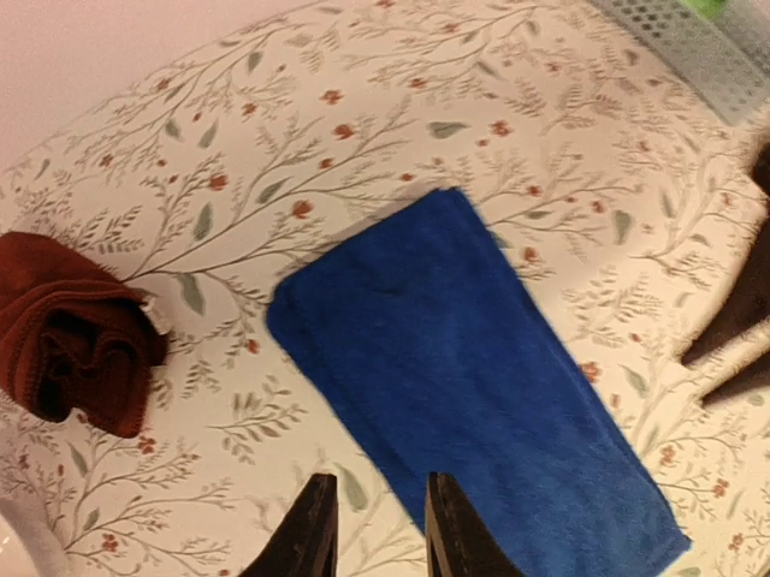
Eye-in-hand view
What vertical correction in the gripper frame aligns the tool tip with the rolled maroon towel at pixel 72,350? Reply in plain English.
The TCP, moving up or down in the gripper frame to center on the rolled maroon towel at pixel 72,350, needs to go 0.040 meters down.
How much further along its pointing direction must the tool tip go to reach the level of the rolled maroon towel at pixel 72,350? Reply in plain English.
Counting only the direction the gripper points, the rolled maroon towel at pixel 72,350 is ahead of the jaw tips by 0.105 meters.
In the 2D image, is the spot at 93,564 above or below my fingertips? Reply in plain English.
The spot at 93,564 appears below the fingertips in the 2D image.
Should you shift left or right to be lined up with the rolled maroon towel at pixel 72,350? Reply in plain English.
Relative to the end effector, the rolled maroon towel at pixel 72,350 falls on the left.
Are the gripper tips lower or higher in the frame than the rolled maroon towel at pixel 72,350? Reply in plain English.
In the frame, the gripper tips appear lower than the rolled maroon towel at pixel 72,350.
